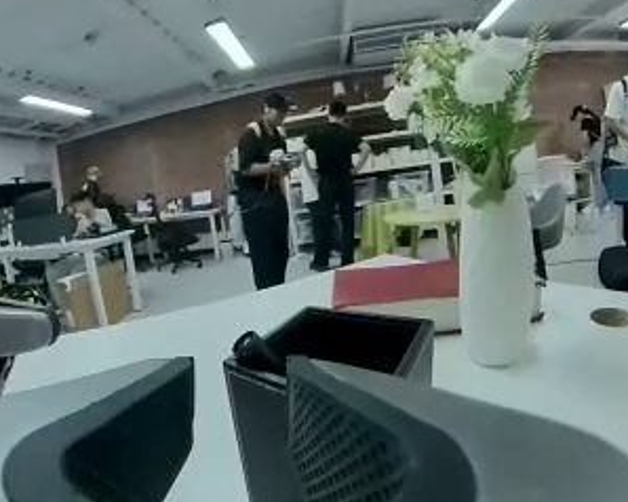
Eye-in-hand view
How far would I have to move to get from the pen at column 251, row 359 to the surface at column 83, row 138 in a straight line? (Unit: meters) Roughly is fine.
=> 5.94 m
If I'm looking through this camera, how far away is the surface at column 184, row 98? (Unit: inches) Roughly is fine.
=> 168 in
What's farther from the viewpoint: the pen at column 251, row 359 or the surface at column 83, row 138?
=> The surface at column 83, row 138
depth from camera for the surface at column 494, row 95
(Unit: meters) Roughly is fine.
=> 0.21 m
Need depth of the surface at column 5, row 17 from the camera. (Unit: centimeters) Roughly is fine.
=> 148 cm
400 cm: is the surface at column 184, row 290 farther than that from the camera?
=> No
